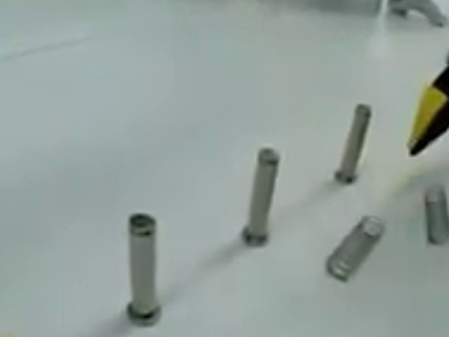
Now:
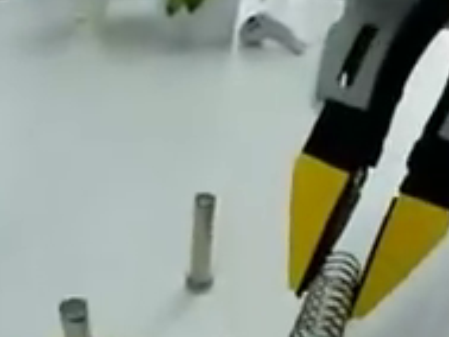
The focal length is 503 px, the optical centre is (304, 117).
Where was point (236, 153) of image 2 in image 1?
[380, 94]
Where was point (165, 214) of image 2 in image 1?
[321, 128]
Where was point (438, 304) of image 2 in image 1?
out of view
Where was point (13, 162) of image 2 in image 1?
[192, 74]
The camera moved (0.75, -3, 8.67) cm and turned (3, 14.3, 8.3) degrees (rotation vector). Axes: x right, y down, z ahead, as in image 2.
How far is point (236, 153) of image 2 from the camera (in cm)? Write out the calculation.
Same point in image 1: (380, 94)
Lens distortion: small
With the camera's turn undone = (380, 94) rotated by (-3, -14.3, -8.3) degrees = (252, 119)
Parallax in y = 119 − 153 = -34 px
Pixels from centre = 119 − 117 = 2 px
Depth = (focal length × move down − pixels from centre × move ahead) / parallax = (503 × (-3) − 2 × 8.67) / (-34) = (-1509 − 17.34) / (-34) = -1526.34 / (-34) = 44.9 cm
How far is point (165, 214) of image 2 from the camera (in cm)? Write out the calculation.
Same point in image 1: (321, 128)
Lens distortion: too large to triangulate
Depth ≈ 33.4 cm
